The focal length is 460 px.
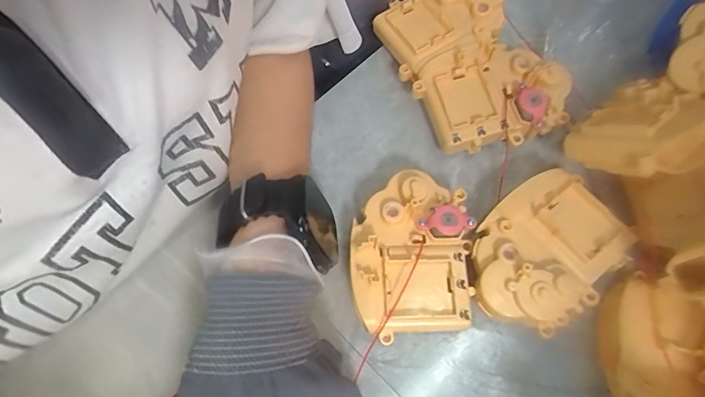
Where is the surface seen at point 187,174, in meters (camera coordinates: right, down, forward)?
(-0.095, -0.014, 0.264)

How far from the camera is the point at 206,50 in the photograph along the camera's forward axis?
0.218 m

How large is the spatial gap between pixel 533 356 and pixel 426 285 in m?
0.080

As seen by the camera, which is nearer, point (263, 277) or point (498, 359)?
point (263, 277)

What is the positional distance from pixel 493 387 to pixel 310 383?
0.415 ft

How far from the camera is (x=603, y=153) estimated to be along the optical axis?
269mm

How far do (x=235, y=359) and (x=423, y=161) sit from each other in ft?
0.625

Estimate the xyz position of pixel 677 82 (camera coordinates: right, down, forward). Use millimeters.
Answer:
(203, -72, 285)

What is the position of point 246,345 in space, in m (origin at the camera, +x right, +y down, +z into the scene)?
(-0.045, 0.063, 0.195)

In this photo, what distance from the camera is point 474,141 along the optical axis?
0.303m

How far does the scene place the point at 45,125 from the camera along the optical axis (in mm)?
181

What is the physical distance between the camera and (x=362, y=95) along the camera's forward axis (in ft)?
1.133

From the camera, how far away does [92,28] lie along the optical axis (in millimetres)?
177

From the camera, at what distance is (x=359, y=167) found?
0.323 meters

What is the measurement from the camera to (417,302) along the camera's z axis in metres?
0.259

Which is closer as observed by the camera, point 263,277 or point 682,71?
point 263,277

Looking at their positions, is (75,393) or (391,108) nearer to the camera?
(75,393)

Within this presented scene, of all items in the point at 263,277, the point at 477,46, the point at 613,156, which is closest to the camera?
the point at 263,277

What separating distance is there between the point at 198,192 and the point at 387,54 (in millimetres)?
184

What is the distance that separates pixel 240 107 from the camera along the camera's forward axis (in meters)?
0.257

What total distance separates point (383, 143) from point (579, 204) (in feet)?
0.440

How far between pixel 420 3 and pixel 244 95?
0.164 m

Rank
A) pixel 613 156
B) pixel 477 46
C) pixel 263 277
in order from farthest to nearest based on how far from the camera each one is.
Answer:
pixel 477 46
pixel 613 156
pixel 263 277
